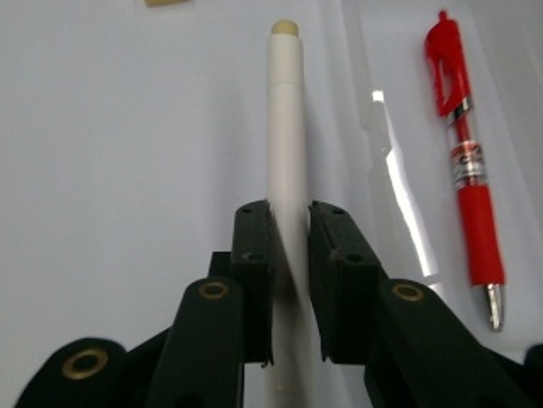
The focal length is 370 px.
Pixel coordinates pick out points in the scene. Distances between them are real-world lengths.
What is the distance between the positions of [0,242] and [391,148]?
169mm

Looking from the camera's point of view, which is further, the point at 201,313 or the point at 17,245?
the point at 17,245

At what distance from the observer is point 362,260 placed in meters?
0.071

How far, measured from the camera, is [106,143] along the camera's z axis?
160 mm

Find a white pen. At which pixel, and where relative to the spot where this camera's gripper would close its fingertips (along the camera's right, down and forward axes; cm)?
[287,153], offset (0.1, -1.9, -2.0)

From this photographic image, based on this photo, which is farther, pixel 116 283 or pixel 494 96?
pixel 494 96

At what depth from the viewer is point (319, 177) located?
0.160 m

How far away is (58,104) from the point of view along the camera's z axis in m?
0.166

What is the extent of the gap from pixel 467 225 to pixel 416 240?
0.77 inches

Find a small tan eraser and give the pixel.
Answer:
(163, 0)

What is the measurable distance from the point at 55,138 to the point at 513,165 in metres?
0.203

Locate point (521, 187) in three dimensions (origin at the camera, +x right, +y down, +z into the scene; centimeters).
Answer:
(10.7, -0.7, 16.3)

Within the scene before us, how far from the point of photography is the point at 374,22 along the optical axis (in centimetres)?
19.1

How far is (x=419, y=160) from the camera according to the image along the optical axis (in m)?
0.165

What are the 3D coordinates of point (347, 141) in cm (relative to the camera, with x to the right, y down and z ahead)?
(3.3, -2.8, 16.6)

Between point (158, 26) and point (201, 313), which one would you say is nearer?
point (201, 313)

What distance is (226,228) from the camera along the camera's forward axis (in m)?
0.150

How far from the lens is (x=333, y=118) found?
17.0 cm

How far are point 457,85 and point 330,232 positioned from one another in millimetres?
123

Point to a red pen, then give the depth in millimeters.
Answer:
[467,160], 154 millimeters
